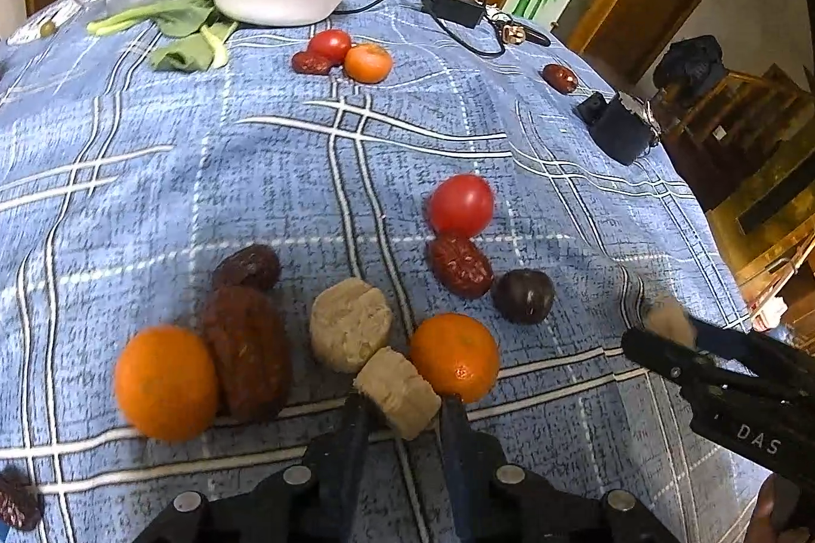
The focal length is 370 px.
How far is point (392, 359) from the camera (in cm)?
11.7
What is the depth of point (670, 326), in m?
0.172
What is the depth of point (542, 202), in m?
0.215
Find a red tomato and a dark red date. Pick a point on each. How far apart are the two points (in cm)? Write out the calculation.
Red tomato: at (460, 204), depth: about 15.6 cm
Dark red date: at (457, 263), depth: about 15.1 cm
Difference in the image plane: about 2.7 cm
Depth difference = 15.6 - 15.1 = 0.5 cm
Straight-line distance = sqrt(difference in the image plane^2 + depth difference^2) = sqrt(2.7^2 + 0.5^2) = 2.7 cm
